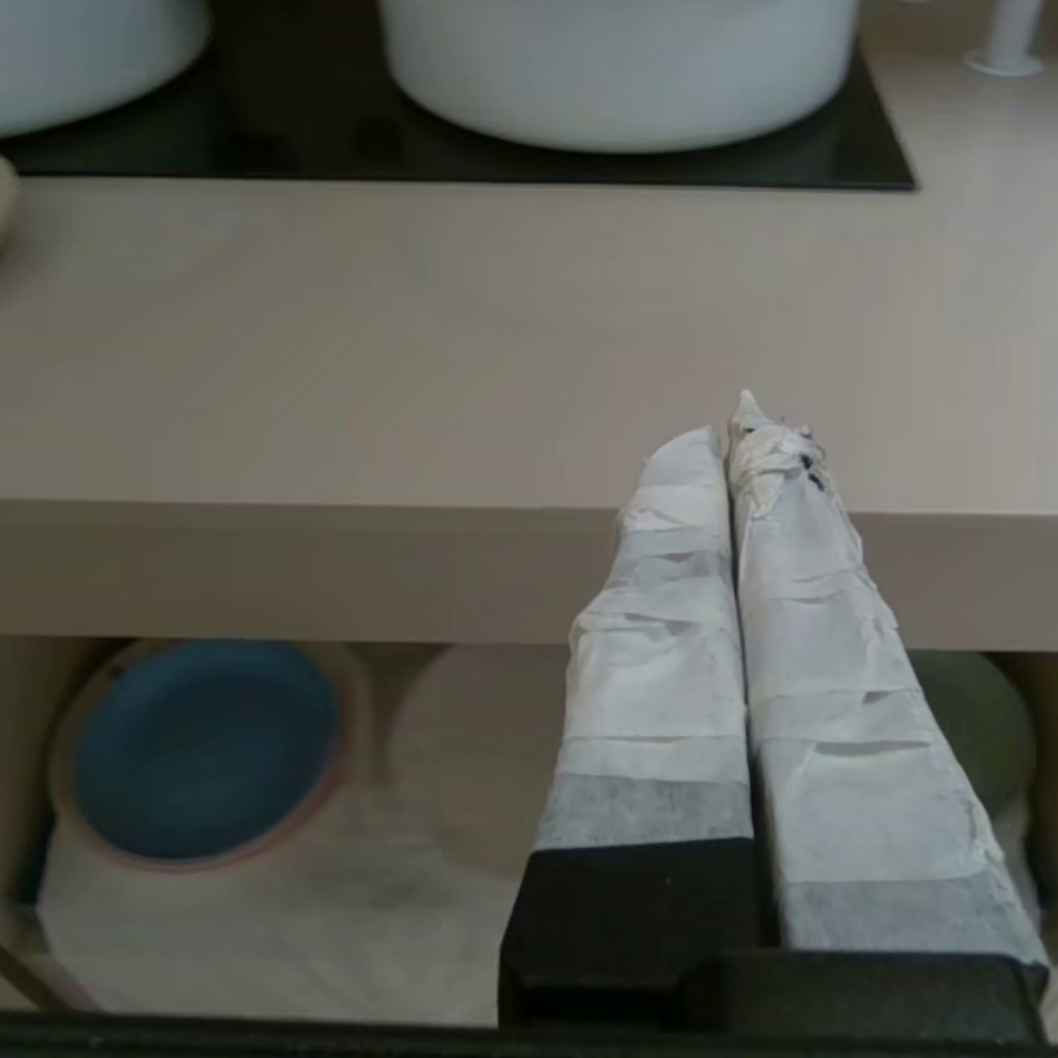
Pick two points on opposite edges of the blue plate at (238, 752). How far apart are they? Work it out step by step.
Physical size ~ 19.4 cm
Opposite edges: (75, 752), (339, 752)
Size in the image = 339 - 75 = 264 px
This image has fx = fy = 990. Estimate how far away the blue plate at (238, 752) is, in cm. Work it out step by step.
Distance = focal length * physical size / size in the image = 990 * 19.4 / 264 = 72.8 cm
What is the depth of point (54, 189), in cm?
55.0
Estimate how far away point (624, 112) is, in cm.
56.0
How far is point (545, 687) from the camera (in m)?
0.816
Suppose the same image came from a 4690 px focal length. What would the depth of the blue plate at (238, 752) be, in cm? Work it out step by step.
Distance = focal length * physical size / size in the image = 4690 * 19.4 / 264 = 344.6 cm
